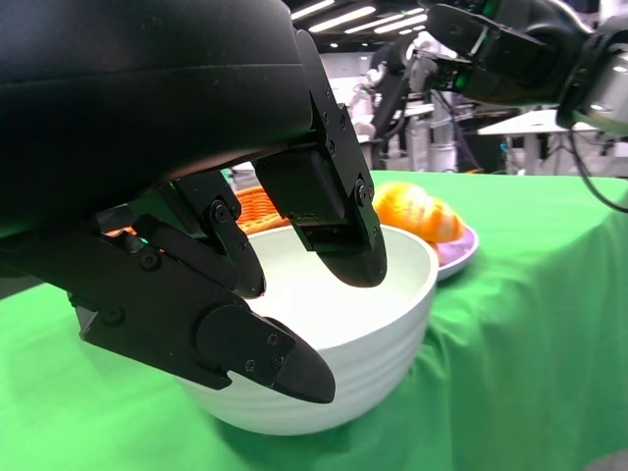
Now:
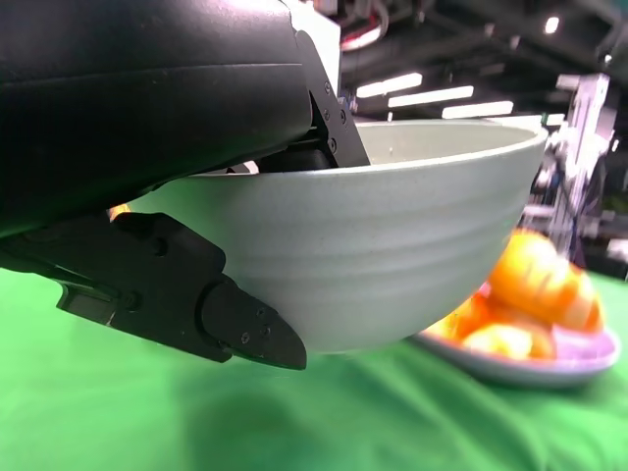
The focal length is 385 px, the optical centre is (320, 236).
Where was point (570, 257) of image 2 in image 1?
[455, 146]
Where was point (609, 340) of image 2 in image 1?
[471, 232]
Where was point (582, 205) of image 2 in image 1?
[453, 99]
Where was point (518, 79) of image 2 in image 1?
out of view
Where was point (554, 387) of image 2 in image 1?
[442, 280]
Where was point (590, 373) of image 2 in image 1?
[463, 261]
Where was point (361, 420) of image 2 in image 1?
hidden
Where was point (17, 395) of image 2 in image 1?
[102, 422]
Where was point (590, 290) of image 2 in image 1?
[449, 210]
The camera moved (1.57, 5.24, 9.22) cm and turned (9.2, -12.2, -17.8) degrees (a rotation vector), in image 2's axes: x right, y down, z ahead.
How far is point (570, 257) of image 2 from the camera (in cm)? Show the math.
In image 1: (455, 146)
Lens distortion: small
Corrected for the turn = (455, 146) rotated by (-9.2, 12.2, 17.8) degrees = (566, 265)
Disparity in y = 265 - 257 = 8 px, too small to triangulate
Estimated depth ≈ 241.7 cm
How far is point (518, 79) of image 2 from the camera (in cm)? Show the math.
In image 1: out of view, so can't triangulate
Estimated depth ≈ 491.4 cm
